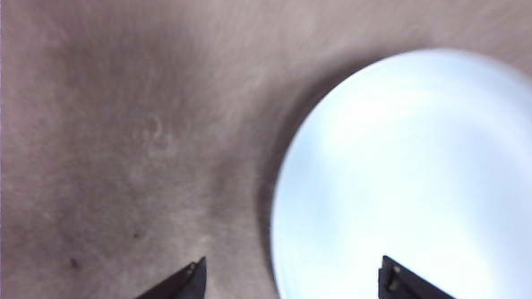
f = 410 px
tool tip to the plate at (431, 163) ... 0.14 metres
